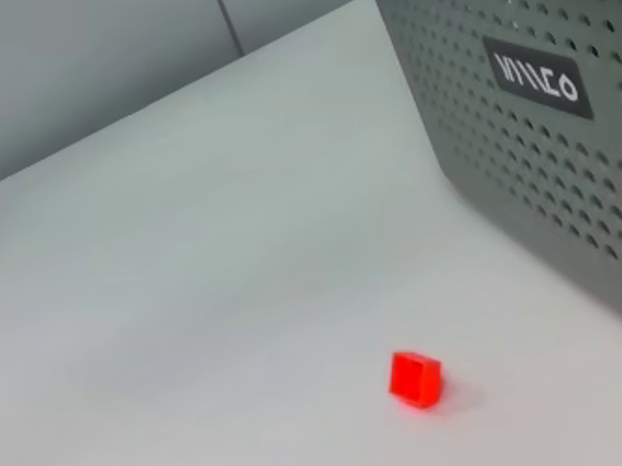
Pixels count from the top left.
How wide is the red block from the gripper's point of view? 20 mm
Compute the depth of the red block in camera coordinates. 418 mm
